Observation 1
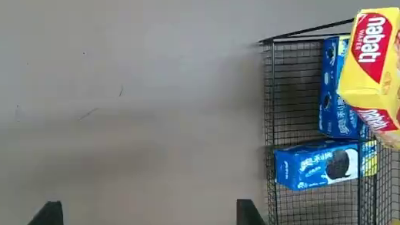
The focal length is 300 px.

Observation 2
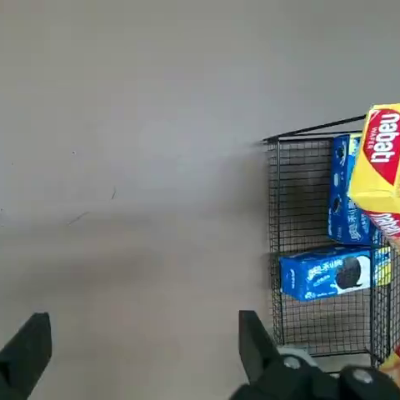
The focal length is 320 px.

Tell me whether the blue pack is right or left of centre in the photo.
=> right
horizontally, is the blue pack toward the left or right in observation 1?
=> right
